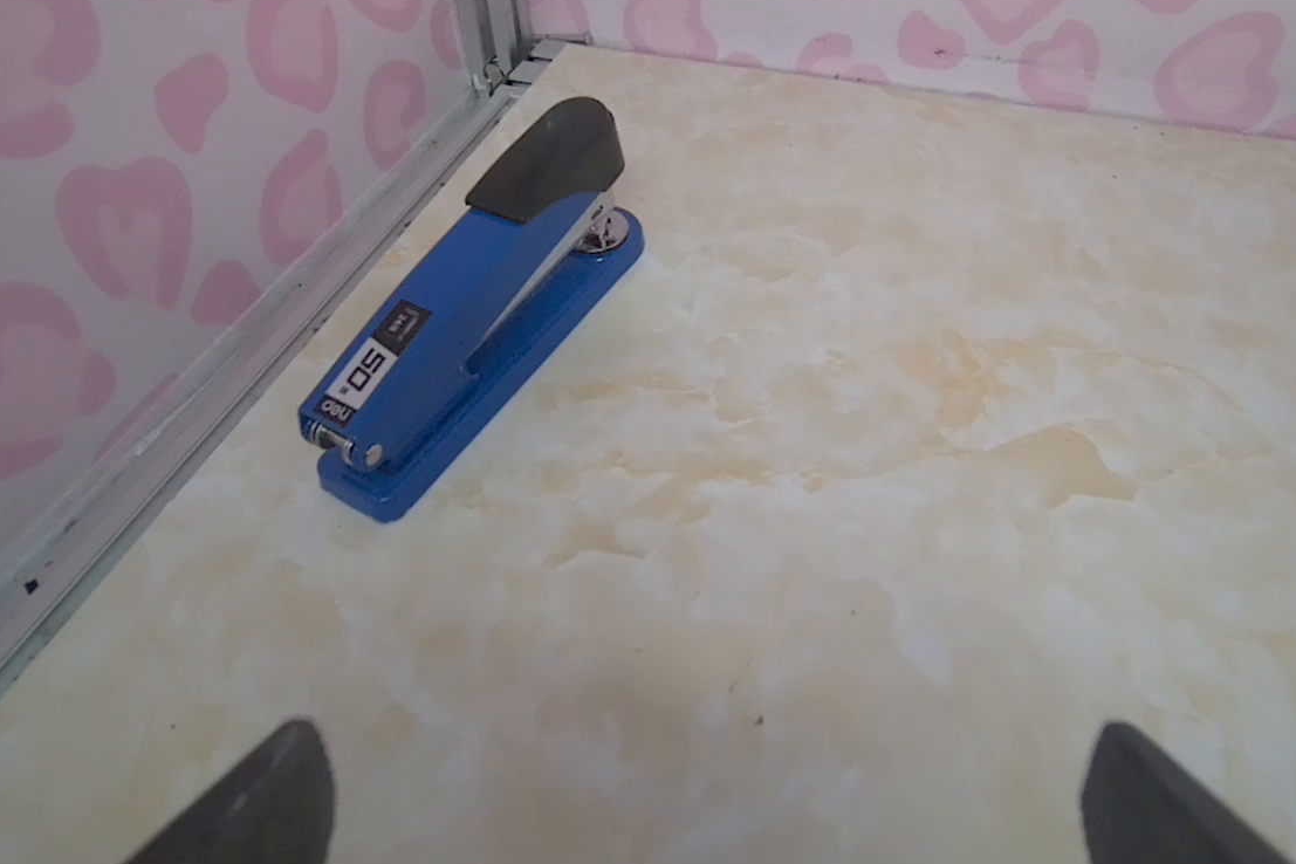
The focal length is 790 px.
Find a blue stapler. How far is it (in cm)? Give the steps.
Location: (529, 258)
Edges: (320, 480), (621, 149)
Span in the image = √((621 - 320)² + (480 - 149)²) = 447 px
Physical span ≈ 14.6 cm
Depth = focal length × physical span / span in the image = 790 × 14.6 / 447 = 25.8 cm
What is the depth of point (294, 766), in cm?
8.7
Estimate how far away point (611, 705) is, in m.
0.20
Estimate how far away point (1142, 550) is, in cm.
22.9
